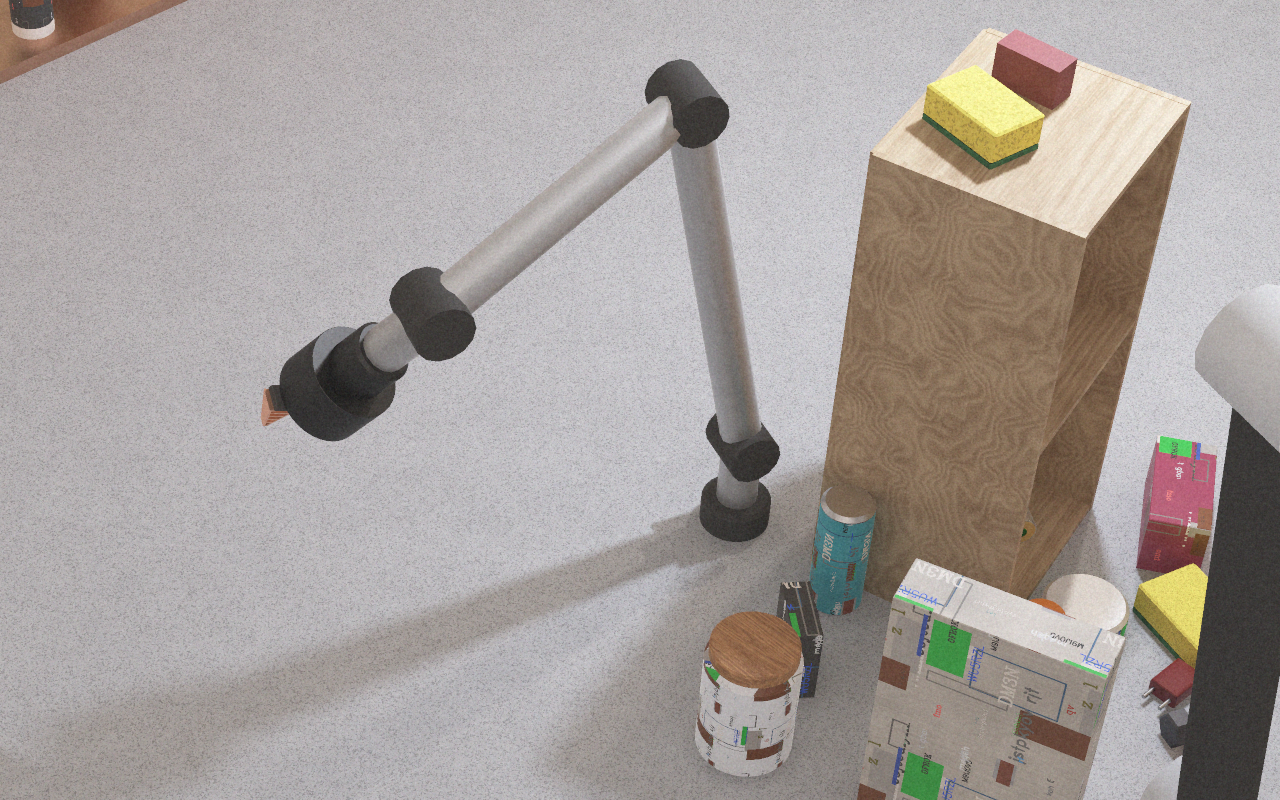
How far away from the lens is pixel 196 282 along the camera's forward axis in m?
2.829

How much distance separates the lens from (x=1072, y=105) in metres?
2.295

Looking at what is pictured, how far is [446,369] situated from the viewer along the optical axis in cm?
274.7

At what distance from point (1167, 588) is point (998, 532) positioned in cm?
22.2

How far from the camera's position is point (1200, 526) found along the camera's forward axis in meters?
2.535

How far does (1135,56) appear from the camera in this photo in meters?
3.259

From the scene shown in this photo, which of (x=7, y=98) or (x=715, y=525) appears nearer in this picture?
(x=715, y=525)

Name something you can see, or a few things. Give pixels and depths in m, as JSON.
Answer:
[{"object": "sponge", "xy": [983, 117], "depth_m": 2.209}, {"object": "charger", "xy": [1172, 684], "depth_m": 2.448}]

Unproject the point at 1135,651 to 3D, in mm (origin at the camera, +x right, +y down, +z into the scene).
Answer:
(478, 243, 2502)

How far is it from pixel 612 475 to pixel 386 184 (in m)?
0.536

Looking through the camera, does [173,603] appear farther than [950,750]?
Yes

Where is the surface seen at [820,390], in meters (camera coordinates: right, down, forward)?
(0.192, -0.010, 2.757)

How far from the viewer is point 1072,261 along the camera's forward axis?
2.174m

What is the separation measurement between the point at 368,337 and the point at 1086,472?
0.837 metres

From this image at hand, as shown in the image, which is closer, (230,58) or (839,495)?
(839,495)

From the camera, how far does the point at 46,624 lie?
2.447 m

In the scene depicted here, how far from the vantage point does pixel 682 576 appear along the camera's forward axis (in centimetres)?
254.1

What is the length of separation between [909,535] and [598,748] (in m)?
0.362
